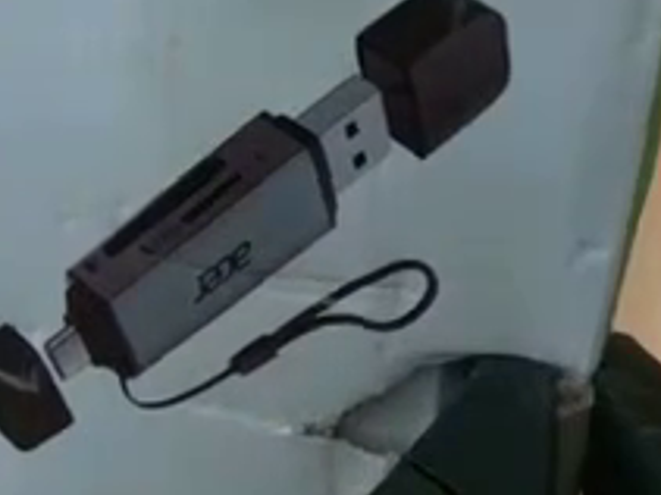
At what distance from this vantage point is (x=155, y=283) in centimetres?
10.5

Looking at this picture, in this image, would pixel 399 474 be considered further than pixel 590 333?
No

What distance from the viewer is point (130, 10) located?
0.10m

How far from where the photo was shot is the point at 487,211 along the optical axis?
0.306ft

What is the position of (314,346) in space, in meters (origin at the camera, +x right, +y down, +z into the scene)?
(-0.001, 0.010, 0.103)

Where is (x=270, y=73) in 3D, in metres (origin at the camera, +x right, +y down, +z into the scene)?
(-0.005, -0.016, 0.094)

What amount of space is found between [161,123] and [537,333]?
4.1cm

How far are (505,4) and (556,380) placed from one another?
3.4 cm

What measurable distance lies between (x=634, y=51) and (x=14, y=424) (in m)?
0.08

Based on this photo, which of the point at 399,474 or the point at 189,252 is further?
the point at 189,252

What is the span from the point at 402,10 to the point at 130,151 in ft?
0.10

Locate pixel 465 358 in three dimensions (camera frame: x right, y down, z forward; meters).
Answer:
(0.013, 0.011, 0.099)

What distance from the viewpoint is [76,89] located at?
101 mm

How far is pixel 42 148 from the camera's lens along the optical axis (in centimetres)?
10.4

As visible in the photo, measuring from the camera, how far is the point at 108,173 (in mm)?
103

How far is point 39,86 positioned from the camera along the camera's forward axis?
10.2 cm

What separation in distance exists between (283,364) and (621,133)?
0.135 ft

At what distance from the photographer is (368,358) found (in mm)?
102

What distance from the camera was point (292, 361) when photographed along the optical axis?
0.10 metres

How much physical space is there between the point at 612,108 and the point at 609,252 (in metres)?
0.01
